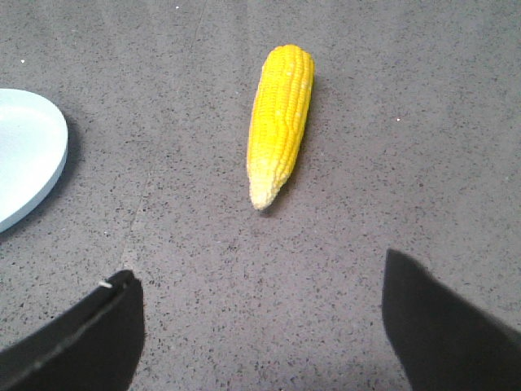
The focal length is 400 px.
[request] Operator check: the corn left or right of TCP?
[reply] right
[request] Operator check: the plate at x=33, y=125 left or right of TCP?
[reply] left
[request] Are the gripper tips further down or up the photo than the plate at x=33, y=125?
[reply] down
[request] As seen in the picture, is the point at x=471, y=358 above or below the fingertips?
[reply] below
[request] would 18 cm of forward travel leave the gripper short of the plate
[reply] yes
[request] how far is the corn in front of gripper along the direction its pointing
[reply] 24.2 cm
